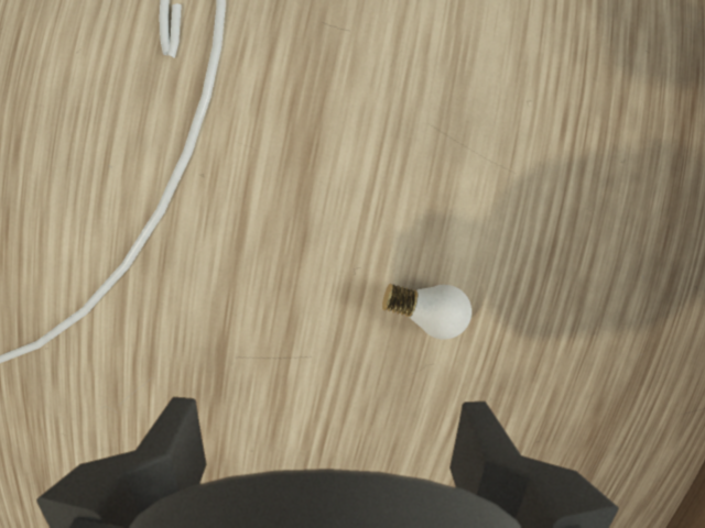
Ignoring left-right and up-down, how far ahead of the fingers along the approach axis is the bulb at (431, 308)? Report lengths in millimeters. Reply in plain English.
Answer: Ignoring sideways offset, the bulb at (431, 308) is ahead of the fingertips along the gripper's axis by 100mm.
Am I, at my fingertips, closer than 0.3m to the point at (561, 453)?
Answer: yep
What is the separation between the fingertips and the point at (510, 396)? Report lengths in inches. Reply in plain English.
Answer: The straight-line distance between the gripper tips and the point at (510, 396) is 6.7in.
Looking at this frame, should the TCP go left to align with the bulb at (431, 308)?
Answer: nope
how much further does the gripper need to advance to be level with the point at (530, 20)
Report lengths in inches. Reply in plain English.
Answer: In the pointing direction, the distance still to close between the jaws and the point at (530, 20) is 5.4in.
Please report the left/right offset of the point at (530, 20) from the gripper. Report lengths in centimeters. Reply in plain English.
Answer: The left/right gap between the gripper fingers and the point at (530, 20) measures 10.7cm to the right.
